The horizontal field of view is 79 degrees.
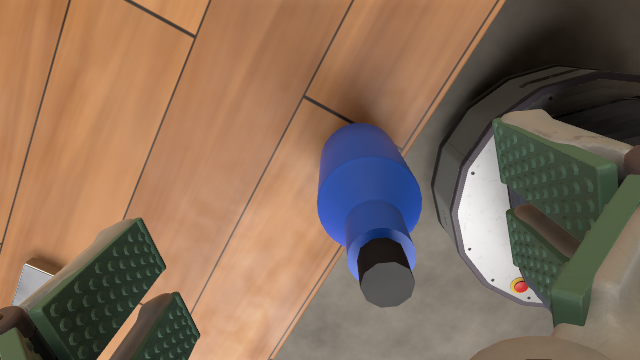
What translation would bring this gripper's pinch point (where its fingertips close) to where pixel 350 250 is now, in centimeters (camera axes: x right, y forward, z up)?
(0.9, 2.8, -0.9)

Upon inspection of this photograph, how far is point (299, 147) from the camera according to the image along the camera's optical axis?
27.8 cm

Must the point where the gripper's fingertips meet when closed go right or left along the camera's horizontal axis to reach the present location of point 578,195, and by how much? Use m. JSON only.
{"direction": "right", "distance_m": 0.049}

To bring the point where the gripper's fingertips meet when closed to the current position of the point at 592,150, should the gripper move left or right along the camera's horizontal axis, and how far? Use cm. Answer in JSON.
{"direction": "right", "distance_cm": 5.2}

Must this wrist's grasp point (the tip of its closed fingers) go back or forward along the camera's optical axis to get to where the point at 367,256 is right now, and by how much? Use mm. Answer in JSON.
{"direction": "forward", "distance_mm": 18}

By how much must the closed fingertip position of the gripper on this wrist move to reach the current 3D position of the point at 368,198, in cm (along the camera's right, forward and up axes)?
(1.9, 5.1, 1.1)

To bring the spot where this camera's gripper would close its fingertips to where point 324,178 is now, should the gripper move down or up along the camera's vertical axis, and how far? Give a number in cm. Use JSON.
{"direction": "up", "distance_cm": 2.0}

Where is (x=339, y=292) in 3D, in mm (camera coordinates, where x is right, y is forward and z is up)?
(66, 1300, -378)

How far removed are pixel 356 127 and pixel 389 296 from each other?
5.52 inches

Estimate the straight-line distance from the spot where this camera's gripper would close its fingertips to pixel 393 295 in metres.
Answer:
0.036

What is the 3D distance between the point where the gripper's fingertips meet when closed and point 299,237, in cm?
17.9

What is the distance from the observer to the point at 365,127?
0.258 m

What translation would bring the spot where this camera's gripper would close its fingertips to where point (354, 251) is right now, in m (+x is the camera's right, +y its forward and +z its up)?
(0.011, 0.029, -0.009)

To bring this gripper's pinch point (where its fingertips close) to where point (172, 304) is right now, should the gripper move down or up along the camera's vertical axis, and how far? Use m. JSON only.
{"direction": "down", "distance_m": 0.022}

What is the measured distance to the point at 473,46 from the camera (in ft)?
0.826

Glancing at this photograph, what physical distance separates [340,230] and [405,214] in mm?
32

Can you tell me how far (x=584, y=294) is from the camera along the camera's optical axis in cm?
4.5

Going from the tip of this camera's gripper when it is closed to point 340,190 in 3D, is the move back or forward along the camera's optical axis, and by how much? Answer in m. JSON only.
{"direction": "forward", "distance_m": 0.062}

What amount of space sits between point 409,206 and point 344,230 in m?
0.034

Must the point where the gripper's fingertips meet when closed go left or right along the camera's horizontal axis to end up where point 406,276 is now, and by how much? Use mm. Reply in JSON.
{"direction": "right", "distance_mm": 28}
